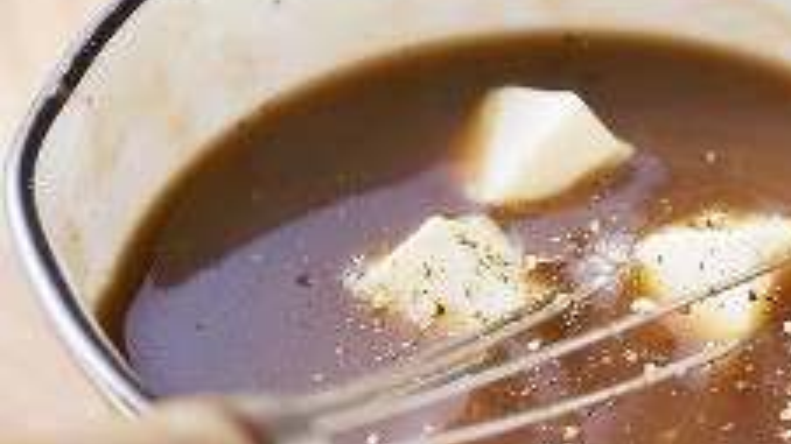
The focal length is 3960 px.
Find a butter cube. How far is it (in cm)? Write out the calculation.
Location: (446, 274)
Endpoints: (344, 281), (526, 270)
Size in pixels = √((526 − 344)² + (281 − 270)²) = 182 px
True size ≈ 2.4 cm
Distance = focal length × true size ÷ size in pixels = 3960 × 2.4 ÷ 182 = 52.2 cm
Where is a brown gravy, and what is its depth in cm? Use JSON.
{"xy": [701, 148], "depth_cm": 54.9}
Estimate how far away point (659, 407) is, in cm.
49.9
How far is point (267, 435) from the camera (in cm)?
40.9
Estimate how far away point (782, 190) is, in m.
0.542
